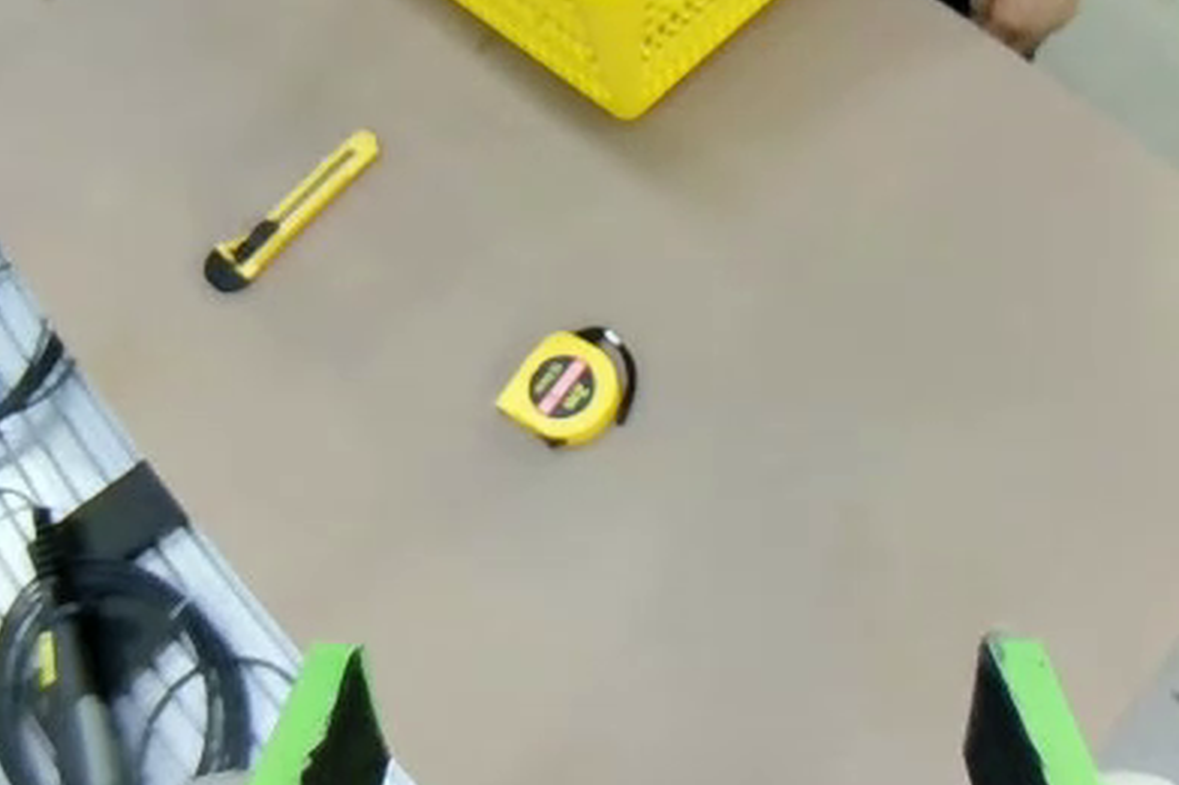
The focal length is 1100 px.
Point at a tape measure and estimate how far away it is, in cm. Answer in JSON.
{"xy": [575, 389], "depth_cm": 61.1}
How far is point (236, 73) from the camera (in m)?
0.749
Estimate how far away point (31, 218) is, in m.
0.715
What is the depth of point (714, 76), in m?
0.714
